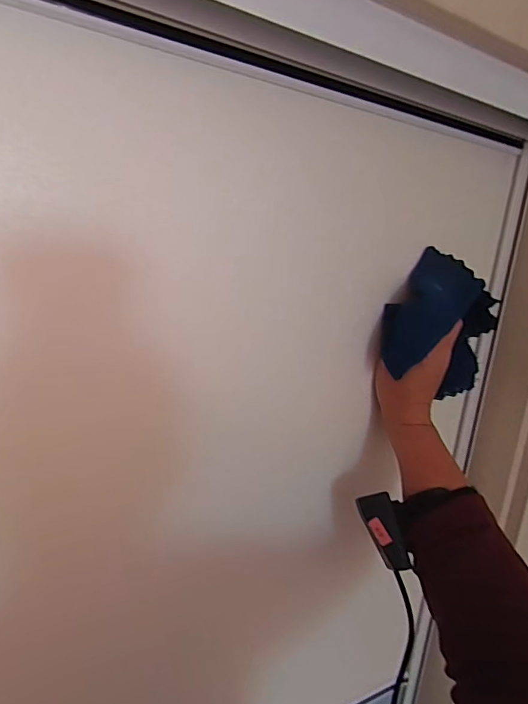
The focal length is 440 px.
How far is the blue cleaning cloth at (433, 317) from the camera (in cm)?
47.1
